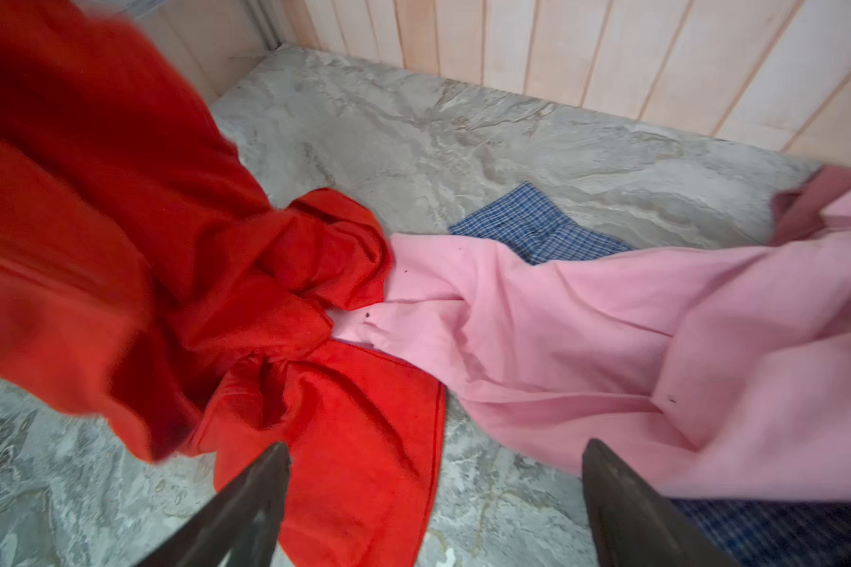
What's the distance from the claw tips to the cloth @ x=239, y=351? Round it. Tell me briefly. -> About 22 cm straight-line.
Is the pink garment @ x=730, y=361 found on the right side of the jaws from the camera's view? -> Yes.
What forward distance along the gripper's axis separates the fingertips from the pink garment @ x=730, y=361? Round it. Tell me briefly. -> 6 cm ahead.
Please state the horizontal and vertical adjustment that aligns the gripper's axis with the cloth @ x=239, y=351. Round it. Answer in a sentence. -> You'd move 15 cm to the left and 7 cm down.
